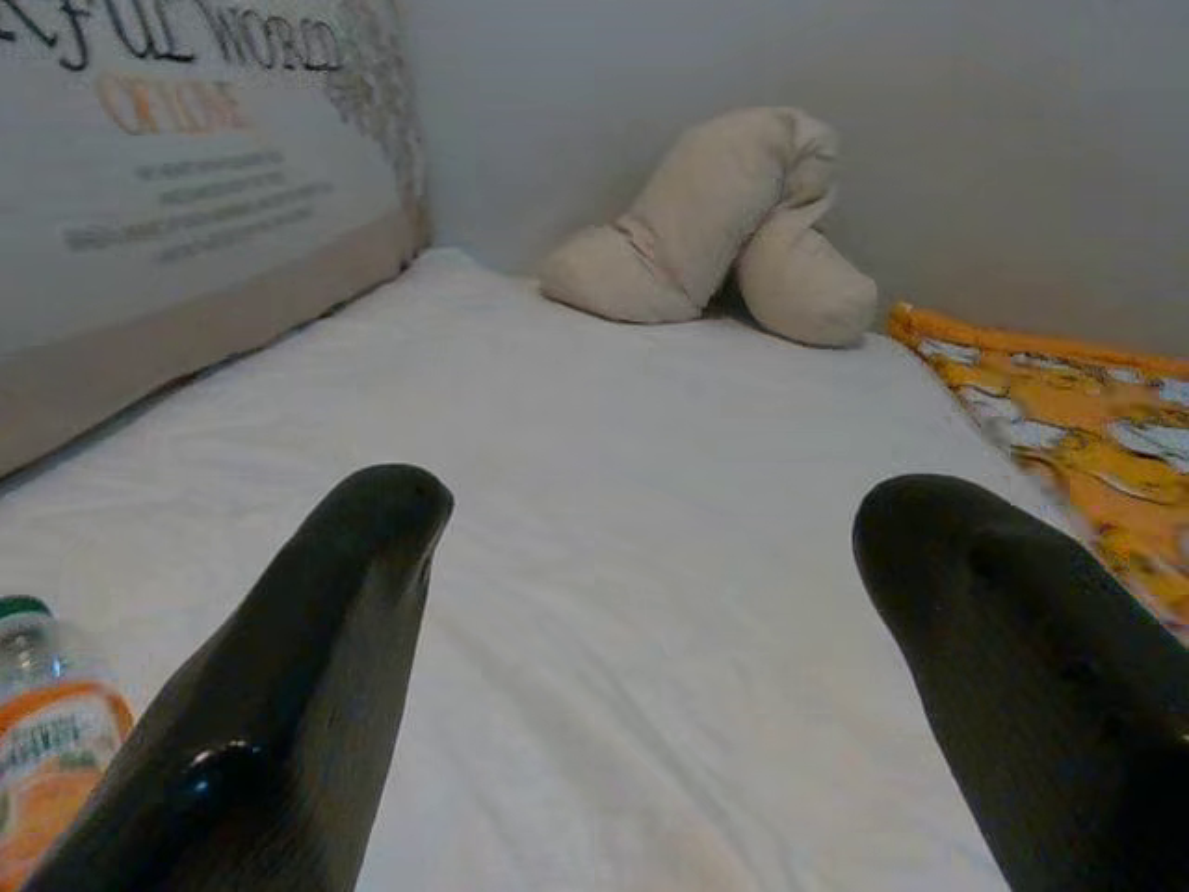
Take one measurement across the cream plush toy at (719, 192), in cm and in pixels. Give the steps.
Real span ≈ 25.2 cm
Edge pixels: (705, 306), (729, 114)
Apparent span = √((729 - 705)² + (306 - 114)²) = 193 px
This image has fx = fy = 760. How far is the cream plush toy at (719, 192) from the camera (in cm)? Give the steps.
Distance = focal length · real span / apparent span = 760 · 25.2 / 193 = 99.2 cm
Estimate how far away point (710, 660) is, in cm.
43.0
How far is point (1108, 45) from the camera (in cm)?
94.0
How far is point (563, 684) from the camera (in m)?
0.398
